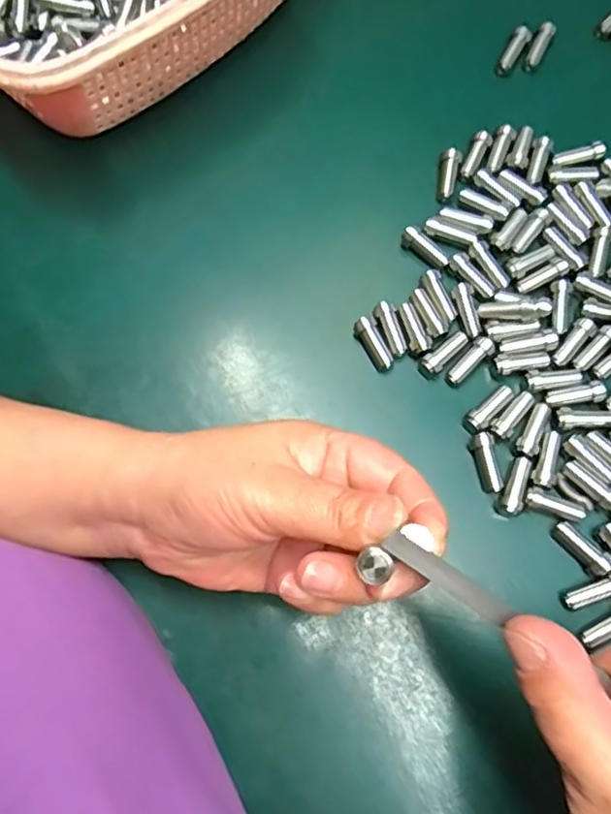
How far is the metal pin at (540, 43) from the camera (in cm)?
36.0
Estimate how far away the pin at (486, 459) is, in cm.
29.4
